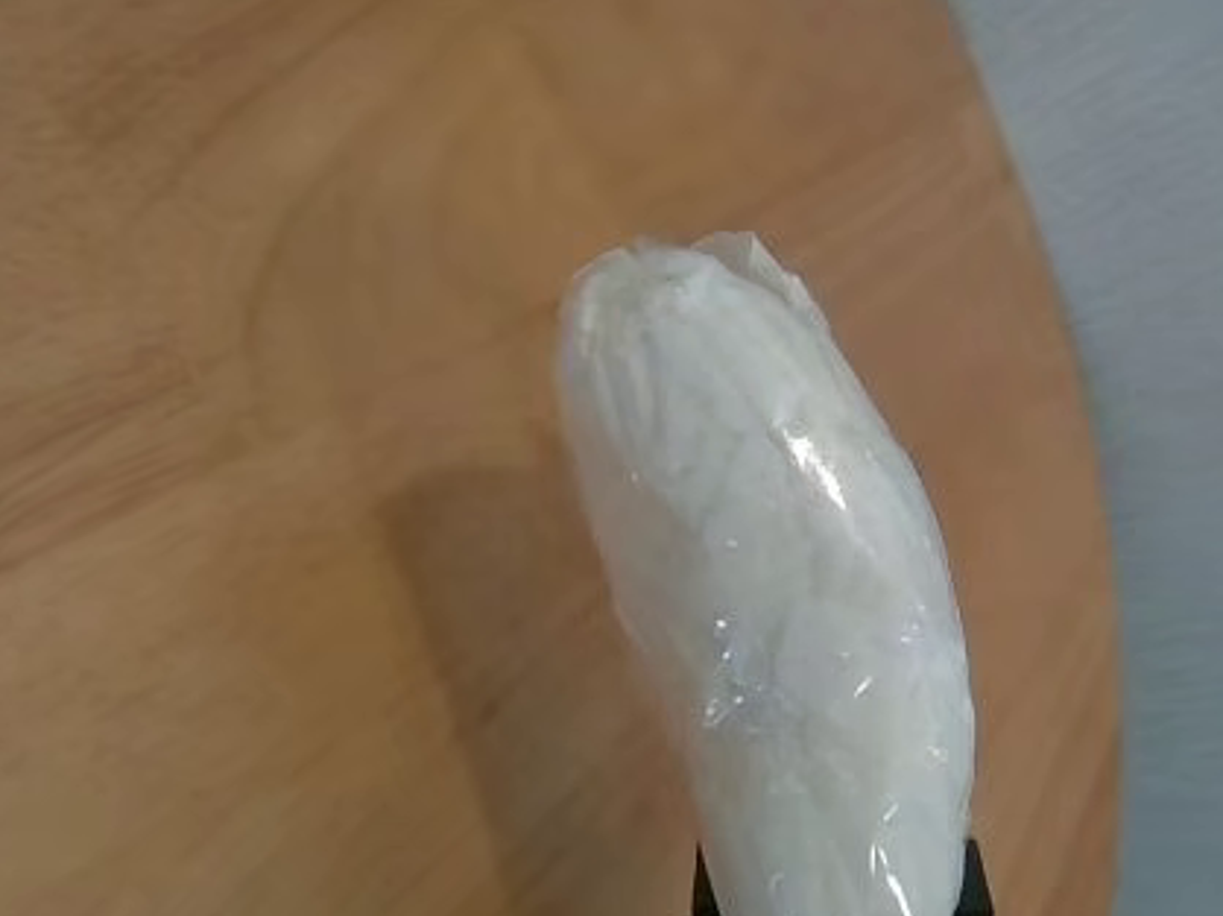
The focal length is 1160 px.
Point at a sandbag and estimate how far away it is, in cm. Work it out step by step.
Position in the image: (776, 651)
Opposite edges: (664, 702), (959, 606)
Apparent span = sqrt((959 - 664)**2 + (702 - 606)**2) = 310 px
Real span ~ 3.8 cm
Depth = focal length * real span / apparent span = 1160 * 3.8 / 310 = 14.2 cm
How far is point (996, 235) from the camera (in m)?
0.411
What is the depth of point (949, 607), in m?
0.140
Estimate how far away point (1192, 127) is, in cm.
40.4
